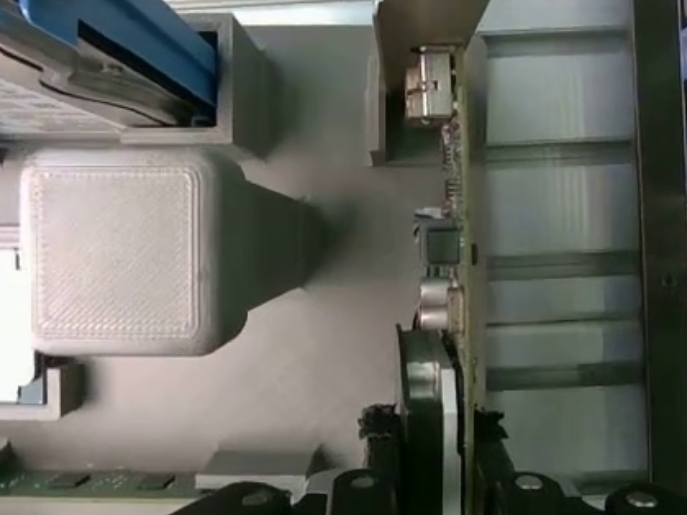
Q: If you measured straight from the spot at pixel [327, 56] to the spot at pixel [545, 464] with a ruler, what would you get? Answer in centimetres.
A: 16.5
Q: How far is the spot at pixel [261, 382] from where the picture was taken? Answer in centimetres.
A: 23.1
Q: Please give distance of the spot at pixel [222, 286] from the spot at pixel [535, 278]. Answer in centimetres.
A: 16.0
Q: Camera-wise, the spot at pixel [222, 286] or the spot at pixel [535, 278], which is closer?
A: spot at pixel [222, 286]
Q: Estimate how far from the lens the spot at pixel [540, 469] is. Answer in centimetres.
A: 22.9
